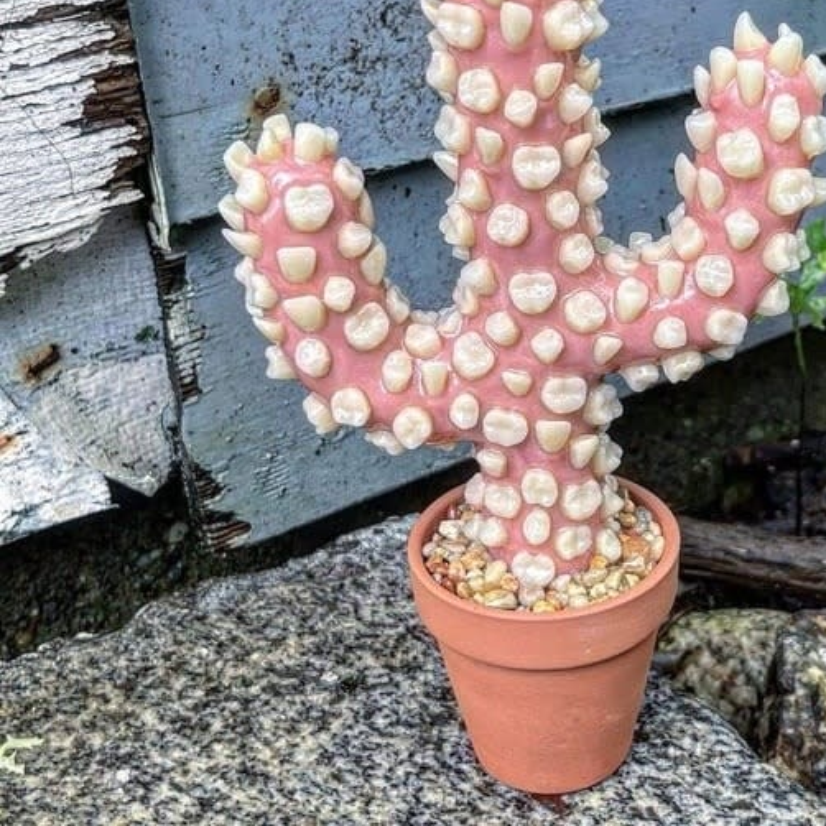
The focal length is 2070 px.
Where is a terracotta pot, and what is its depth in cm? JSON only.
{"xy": [548, 667], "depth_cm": 48.8}
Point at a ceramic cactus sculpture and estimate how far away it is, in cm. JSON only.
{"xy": [530, 216], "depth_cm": 46.3}
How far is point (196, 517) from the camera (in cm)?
60.8
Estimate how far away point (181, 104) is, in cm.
55.4
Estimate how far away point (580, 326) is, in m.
0.470
